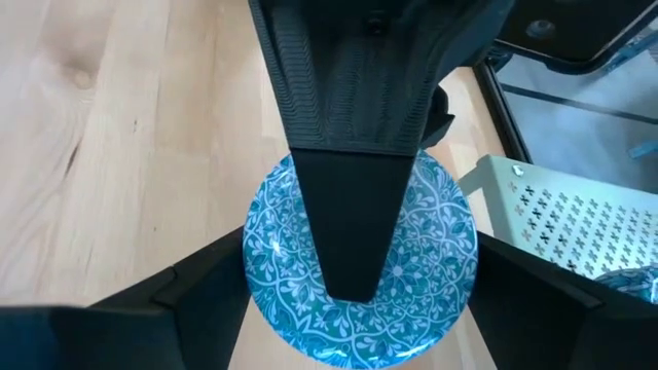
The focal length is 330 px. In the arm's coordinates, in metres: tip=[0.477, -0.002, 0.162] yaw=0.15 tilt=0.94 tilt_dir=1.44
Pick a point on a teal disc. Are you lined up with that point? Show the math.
Teal disc: pixel (437, 222)
Where the gripper would land if lowered vertically: (260, 315)
Offset right in the image ≈ 0.011 m
Offset up in the image ≈ -0.003 m
Image right, in the arm's axes = (cos(yaw), sin(yaw)) = (cos(0.15), sin(0.15)) = (0.989, 0.149)
Image up, in the arm's axes = (-sin(yaw), cos(yaw)) = (-0.149, 0.989)
Move = offset right × image right + offset up × image up = 0.011 × (0.989, 0.149) + (-0.003) × (-0.149, 0.989) = (0.011, -0.001) m
Target = tip + move = (0.477, -0.002) + (0.011, -0.001) = (0.488, -0.003) m
Distance to move = √(0.011² + (-0.001)²) = 0.011 m
Lined up (within 0.02 m)? 0.011 < 0.02, so yes
